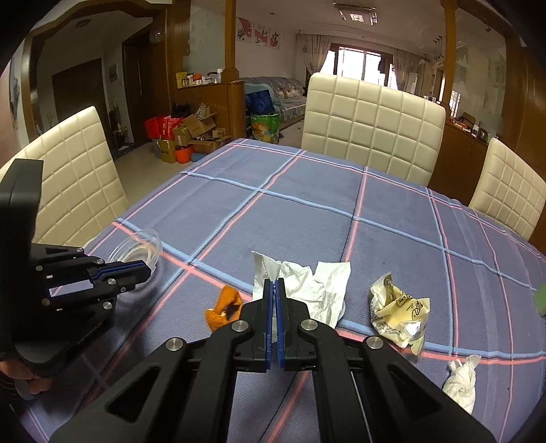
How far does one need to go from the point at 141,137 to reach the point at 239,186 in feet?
12.075

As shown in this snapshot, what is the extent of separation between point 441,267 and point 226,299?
0.273 metres

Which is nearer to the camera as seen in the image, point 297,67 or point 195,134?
point 195,134

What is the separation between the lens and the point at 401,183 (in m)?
0.374

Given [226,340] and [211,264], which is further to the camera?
[211,264]

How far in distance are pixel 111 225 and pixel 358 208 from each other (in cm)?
38.9

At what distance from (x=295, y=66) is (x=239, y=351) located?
20.586 ft

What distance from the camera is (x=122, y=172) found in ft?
6.977

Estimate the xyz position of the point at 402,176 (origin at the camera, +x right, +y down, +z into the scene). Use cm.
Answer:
(35.9, -15.4, 48.4)

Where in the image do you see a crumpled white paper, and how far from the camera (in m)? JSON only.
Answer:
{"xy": [307, 286], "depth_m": 0.142}

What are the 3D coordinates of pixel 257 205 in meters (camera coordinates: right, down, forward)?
(-0.022, -0.037, 0.297)

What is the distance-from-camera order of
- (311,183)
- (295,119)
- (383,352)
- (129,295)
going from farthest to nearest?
(295,119), (311,183), (129,295), (383,352)

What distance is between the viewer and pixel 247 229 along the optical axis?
0.853ft

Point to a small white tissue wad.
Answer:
(462, 378)

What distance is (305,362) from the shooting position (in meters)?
0.064

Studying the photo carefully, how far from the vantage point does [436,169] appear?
1.521ft

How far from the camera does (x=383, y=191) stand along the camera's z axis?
0.342 metres

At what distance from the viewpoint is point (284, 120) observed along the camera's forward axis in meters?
2.943

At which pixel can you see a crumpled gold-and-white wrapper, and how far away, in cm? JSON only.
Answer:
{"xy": [399, 308], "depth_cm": 15.2}

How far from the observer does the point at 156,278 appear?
0.656ft
